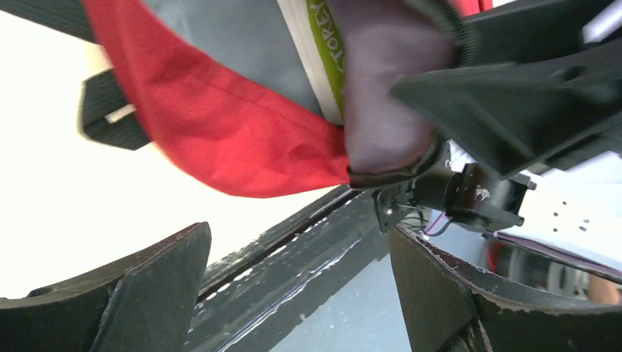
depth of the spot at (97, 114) approx. 21.7 centimetres
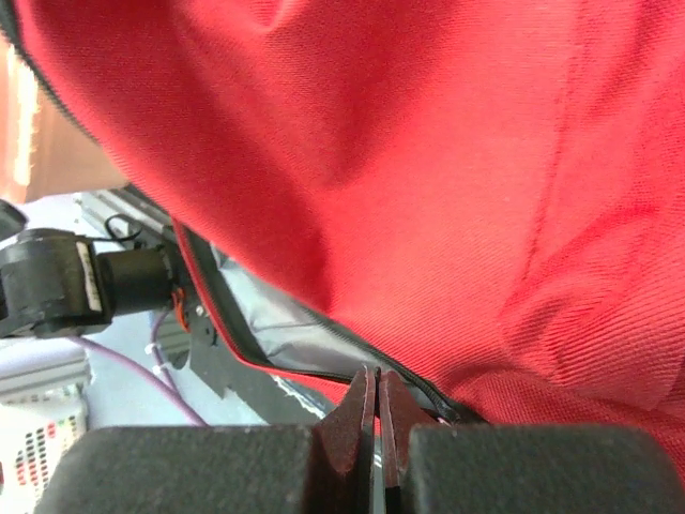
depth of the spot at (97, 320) approx. 41.8 centimetres
